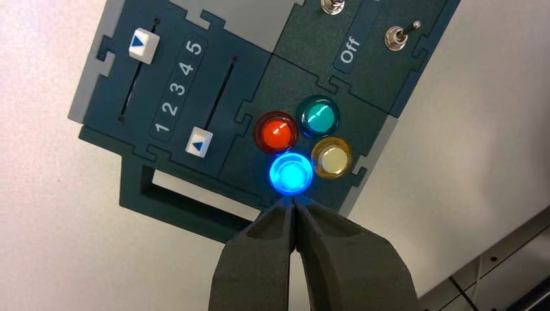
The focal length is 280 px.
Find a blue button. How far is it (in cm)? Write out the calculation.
Pixel: (291, 171)
Opposite edges: (269, 174), (312, 174)
Apparent size = 312 − 269 = 43 px
Physical size ≈ 3.2 cm
Depth = focal length × physical size / apparent size = 280 × 3.2 / 43 = 20.8 cm
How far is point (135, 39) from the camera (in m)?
0.172
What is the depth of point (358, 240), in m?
0.084
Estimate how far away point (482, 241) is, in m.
0.357
